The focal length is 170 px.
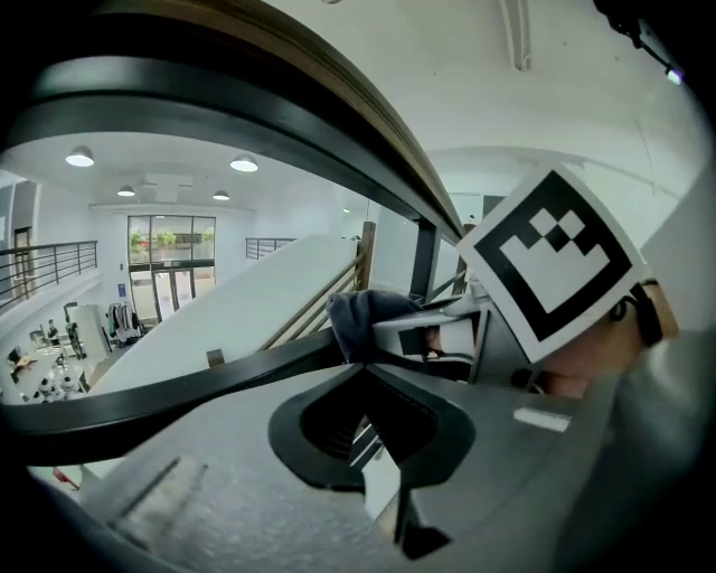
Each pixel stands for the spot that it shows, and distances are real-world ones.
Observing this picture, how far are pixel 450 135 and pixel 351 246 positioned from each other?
6.087 ft

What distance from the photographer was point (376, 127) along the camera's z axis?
4.29 inches

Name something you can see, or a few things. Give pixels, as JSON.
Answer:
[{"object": "cloth", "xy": [360, 318]}]

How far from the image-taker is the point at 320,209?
323.2 centimetres

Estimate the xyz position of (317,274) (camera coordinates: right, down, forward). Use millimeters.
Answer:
(-507, -96, 1928)

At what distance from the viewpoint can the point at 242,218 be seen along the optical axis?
5.772 metres

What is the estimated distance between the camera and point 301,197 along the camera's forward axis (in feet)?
11.686

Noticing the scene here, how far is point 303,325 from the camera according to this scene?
6.135 feet

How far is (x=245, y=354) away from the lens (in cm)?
139.1

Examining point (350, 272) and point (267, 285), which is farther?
point (350, 272)

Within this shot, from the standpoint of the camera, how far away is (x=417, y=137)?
1648 millimetres

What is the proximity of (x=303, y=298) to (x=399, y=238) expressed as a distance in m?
3.009

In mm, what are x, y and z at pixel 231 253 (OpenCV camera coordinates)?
(-5249, -1196, 5823)

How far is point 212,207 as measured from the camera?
15.736 ft

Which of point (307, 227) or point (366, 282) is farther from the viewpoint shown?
point (307, 227)

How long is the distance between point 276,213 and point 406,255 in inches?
150.04

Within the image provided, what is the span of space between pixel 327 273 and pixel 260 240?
175.70 inches

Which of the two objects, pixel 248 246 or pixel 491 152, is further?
pixel 248 246
